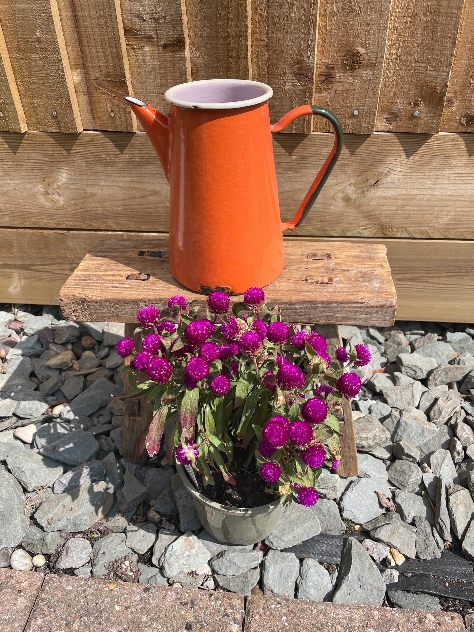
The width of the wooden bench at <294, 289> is 0.424 m.
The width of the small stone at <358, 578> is 0.052 m.
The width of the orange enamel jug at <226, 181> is 0.246 m.
